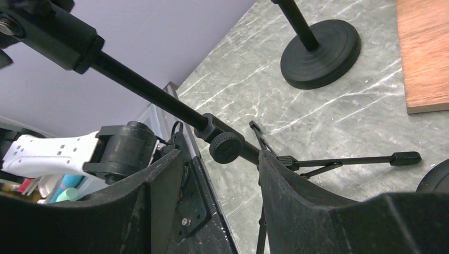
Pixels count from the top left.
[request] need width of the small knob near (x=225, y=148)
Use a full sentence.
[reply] The true width of the small knob near (x=225, y=148) is 2.1 centimetres.
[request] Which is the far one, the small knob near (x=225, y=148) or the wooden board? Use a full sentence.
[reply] Comparing the small knob near (x=225, y=148) with the wooden board, the object at greater depth is the wooden board.
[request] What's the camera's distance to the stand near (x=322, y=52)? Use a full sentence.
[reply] In camera coordinates, the stand near (x=322, y=52) has a depth of 30.1 centimetres.
